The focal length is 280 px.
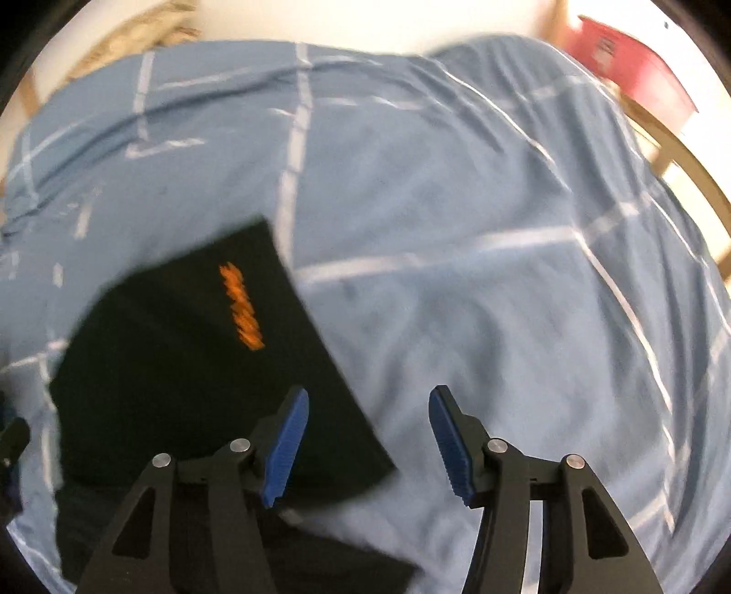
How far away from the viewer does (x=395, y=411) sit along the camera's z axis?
0.556 feet

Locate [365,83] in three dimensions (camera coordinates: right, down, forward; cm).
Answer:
(-0.5, -41.5, 38.2)

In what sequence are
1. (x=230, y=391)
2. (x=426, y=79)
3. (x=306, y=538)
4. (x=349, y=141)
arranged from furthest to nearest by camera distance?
(x=426, y=79)
(x=349, y=141)
(x=230, y=391)
(x=306, y=538)

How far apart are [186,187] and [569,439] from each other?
0.409m

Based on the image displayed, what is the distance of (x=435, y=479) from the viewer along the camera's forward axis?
14.8 cm

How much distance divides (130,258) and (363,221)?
9.08 inches

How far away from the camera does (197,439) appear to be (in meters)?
0.143

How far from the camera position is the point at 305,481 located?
0.142 metres

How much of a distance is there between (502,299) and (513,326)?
2.3cm

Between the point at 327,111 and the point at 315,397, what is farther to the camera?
the point at 327,111

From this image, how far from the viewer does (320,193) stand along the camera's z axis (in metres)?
0.242

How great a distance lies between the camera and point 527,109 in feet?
1.085

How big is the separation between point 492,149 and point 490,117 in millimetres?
105

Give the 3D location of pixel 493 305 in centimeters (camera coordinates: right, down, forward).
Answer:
(9.4, -0.6, 19.7)

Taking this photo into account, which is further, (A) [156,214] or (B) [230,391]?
(A) [156,214]

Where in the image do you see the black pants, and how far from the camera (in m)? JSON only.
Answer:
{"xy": [192, 365], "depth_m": 0.167}

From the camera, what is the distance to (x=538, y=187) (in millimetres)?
259

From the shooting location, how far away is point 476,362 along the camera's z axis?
17.9cm

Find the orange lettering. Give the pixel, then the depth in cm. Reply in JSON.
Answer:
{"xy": [242, 307], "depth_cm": 19.2}
